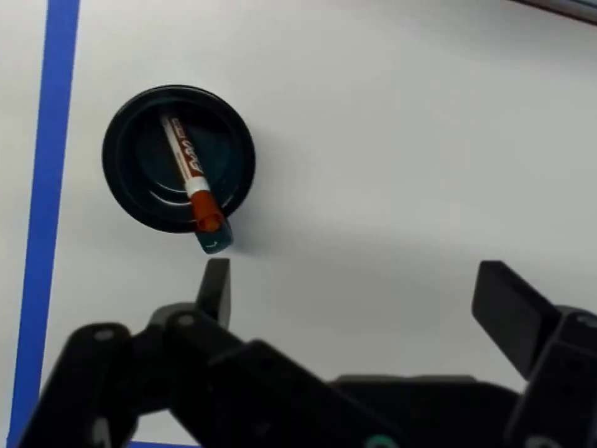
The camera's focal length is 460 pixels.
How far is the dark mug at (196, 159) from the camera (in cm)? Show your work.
True size: about 10.4 cm
Opposite edges: (102, 159), (254, 159)
Apparent size = 254 - 102 = 152 px
Depth = focal length * true size / apparent size = 460 * 10.4 / 152 = 31.5 cm
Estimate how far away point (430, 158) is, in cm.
43.1
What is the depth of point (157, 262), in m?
0.425
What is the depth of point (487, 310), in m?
0.150
